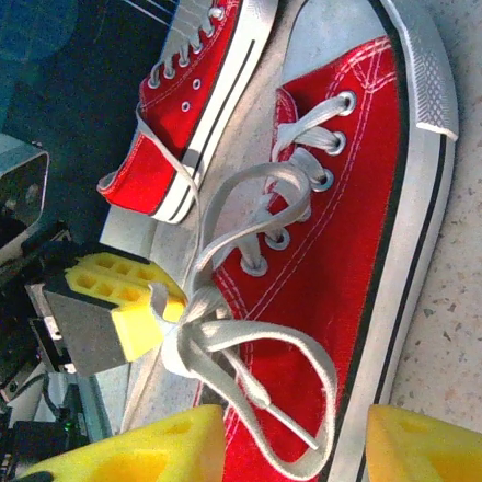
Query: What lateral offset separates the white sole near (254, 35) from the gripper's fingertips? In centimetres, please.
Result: Roughly 2.8 centimetres to the left for the white sole near (254, 35).
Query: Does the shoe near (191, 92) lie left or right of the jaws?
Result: Left, that's it.
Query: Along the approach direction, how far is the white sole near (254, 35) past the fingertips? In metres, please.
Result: 0.297 metres along the approach axis.
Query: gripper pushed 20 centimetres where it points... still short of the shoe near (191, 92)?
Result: Yes.
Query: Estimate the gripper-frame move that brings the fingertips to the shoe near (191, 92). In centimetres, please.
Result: The hand-frame displacement from the fingertips to the shoe near (191, 92) is 8.0 centimetres to the left, 4.7 centimetres up and 29.6 centimetres forward.
